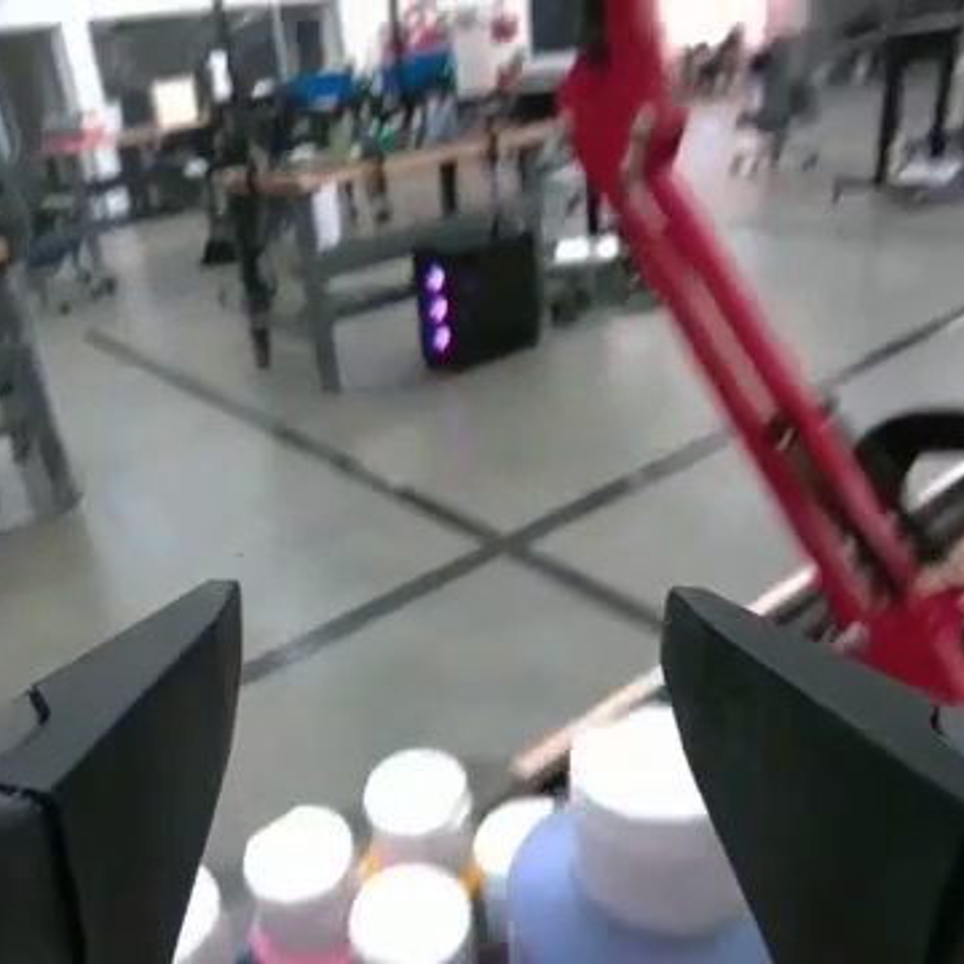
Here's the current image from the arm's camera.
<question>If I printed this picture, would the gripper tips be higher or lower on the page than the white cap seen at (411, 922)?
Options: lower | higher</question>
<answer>higher</answer>
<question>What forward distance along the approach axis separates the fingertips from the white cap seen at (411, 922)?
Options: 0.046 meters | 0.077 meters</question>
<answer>0.046 meters</answer>
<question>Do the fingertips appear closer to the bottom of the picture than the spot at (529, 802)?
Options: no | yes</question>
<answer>no</answer>
